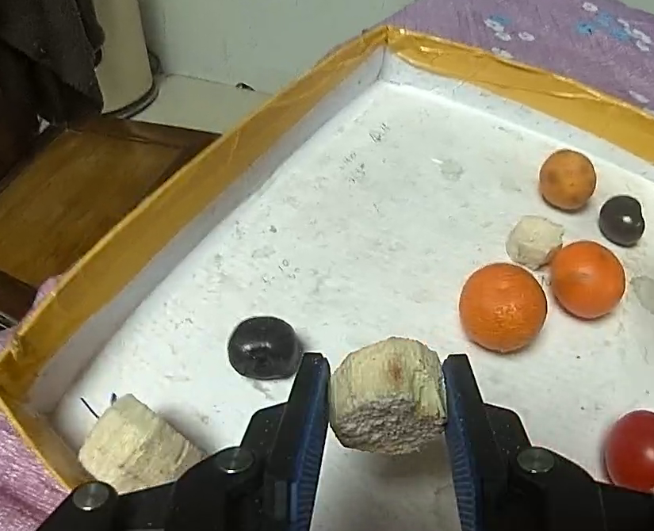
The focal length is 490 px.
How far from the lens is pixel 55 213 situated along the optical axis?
0.657 m

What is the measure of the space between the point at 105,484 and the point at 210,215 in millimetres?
158

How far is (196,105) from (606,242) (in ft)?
5.746

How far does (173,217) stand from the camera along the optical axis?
196 mm

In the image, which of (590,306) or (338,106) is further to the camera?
(338,106)

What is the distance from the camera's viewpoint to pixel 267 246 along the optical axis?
0.720ft

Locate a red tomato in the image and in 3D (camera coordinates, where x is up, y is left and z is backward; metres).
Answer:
(642,450), at (-0.064, -0.103, -0.130)

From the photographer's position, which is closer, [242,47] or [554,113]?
[554,113]

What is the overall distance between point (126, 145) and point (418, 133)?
2.079 ft

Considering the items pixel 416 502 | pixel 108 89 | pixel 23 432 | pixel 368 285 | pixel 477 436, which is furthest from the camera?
pixel 108 89

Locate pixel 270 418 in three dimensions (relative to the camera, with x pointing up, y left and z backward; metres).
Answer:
(-0.031, 0.012, -0.097)

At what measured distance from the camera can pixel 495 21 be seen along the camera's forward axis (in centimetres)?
43.1

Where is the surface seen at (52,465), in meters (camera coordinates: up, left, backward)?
(-0.057, 0.080, -0.116)

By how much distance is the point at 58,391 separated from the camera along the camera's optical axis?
0.534ft

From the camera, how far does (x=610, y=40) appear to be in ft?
1.232

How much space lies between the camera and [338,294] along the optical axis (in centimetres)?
20.3

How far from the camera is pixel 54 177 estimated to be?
2.339ft

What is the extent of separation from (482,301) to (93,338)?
5.86 inches
